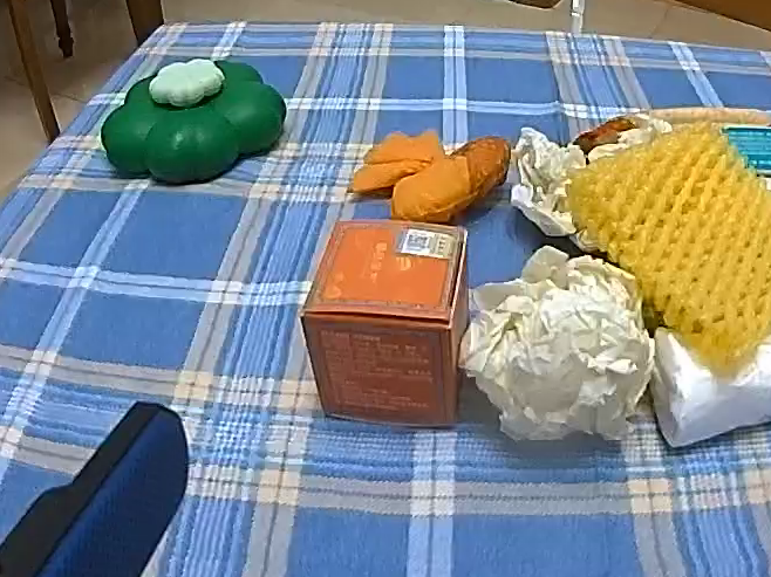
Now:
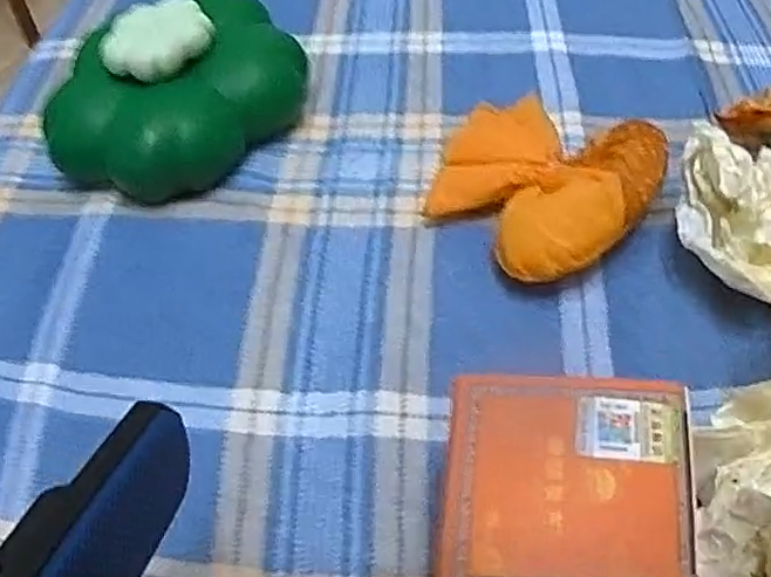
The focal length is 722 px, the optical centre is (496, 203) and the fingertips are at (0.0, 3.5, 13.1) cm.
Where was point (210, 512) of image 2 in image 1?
[187, 343]
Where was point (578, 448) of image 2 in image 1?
[393, 249]
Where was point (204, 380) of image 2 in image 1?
[196, 276]
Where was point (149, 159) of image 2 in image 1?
[177, 151]
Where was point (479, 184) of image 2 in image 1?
[386, 173]
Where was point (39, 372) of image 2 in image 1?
[85, 271]
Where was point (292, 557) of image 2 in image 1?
[234, 367]
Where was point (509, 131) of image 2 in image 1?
[410, 146]
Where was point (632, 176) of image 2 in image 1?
[476, 160]
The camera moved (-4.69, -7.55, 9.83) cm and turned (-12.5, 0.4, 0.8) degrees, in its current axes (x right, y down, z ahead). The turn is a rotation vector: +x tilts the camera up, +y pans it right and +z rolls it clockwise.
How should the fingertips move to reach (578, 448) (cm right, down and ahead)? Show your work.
In image 1: (393, 249)
Lens distortion: small
Corrected for the turn = (393, 249) rotated by (12.5, -0.4, -0.8) degrees = (386, 92)
Disparity in y = 92 − 448 = -356 px
Pixels from centre = 92 − 203 = -111 px
Depth = (focal length × move down − pixels from centre × move ahead) / disparity = (722 × (-7.55) − (-111) × 9.83) / (-356) = (-5451.1 − (-1091.13)) / (-356) = -4359.97 / (-356) = 12.2 cm
Right of the camera ≈ 1.5 cm
Down from the camera ≈ 4.3 cm
From the fingertips = (right, down, depth) − fingertips = (1.5, 4.3, 12.2) − (0.0, 3.5, 13.1) = (1.5, 0.8, -0.9) cm
If I closed now, would that point be between the fingertips? yes
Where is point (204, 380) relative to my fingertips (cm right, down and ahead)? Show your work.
In image 1: (196, 276)
Lens distortion: noticeable, but triangulation still works here
Corrected for the turn = (196, 276) rotated by (12.5, -0.4, -0.8) degrees = (190, 122)
Disparity in y = 122 − 380 = -258 px
Pixels from centre = 122 − 203 = -81 px
Depth = (focal length × move down − pixels from centre × move ahead) / disparity = (722 × (-7.55) − (-81) × 9.83) / (-258) = (-5451.1 − (-796.23)) / (-258) = -4654.87 / (-258) = 18.0 cm
Right of the camera ≈ -7.9 cm
Down from the camera ≈ 4.8 cm
From the fingertips = (right, down, depth) − fingertips = (-7.9, 4.8, 18.0) − (0.0, 3.5, 13.1) = (-7.9, 1.3, 4.9) cm
If I closed now, would that point be between the fingertips? no
